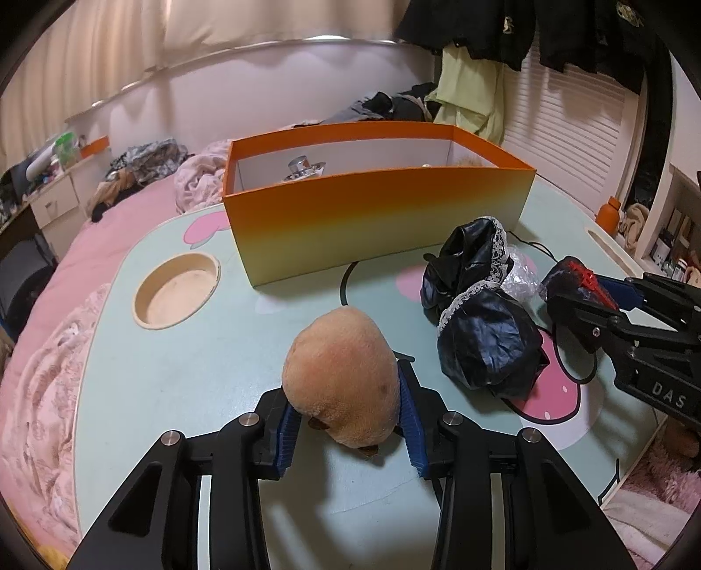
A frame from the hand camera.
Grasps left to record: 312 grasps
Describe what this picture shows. Black gripper jaws hold a fuzzy tan object over a pale table with an open orange-and-yellow box, a shallow beige dish and crumpled black material, while another gripper reaches in from the right in a bedroom.
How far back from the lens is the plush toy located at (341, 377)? Its depth is about 3.2 in.
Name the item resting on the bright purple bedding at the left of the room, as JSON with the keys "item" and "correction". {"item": "rumpled clothes or fabric", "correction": "The bedding is pink, not bright purple."}
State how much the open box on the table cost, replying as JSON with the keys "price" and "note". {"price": null, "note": "The photo doesn't show what the box cost, so I can't tell."}
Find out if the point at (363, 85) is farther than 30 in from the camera Yes
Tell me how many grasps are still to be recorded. 312 grasps
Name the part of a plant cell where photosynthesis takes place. The chloroplast
